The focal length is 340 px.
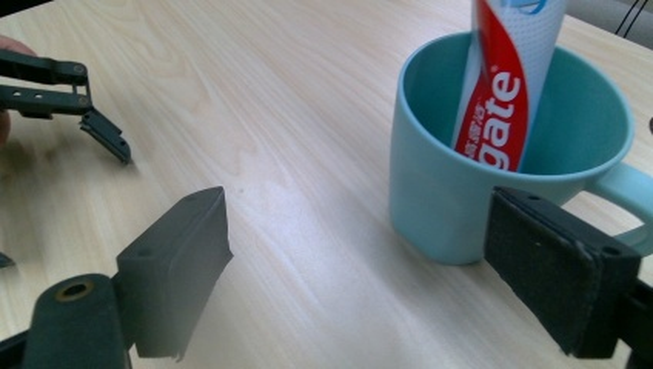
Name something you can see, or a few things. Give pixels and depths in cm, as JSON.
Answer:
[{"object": "mug", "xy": [495, 176], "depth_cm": 11.3}]

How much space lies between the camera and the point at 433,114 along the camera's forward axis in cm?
18.4

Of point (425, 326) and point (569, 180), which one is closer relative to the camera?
point (569, 180)

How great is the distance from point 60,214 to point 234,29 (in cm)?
23.7

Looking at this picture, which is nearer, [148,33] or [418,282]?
[418,282]

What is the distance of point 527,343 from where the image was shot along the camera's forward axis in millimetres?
174

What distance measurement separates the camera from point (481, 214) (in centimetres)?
13.7

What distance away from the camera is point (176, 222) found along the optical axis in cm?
7.7

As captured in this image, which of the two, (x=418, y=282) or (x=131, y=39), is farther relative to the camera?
(x=131, y=39)

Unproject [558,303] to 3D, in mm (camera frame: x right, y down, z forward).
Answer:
(49, 25, 70)

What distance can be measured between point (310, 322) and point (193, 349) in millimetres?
64

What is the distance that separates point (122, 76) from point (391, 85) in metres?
0.25

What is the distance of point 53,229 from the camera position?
223 millimetres

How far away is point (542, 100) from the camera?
0.16m

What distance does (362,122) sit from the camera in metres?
0.27

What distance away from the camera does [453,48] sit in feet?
0.53

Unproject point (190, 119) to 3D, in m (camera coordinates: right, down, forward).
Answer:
(-0.113, -0.054, 0.279)

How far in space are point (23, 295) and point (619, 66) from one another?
47.8 cm
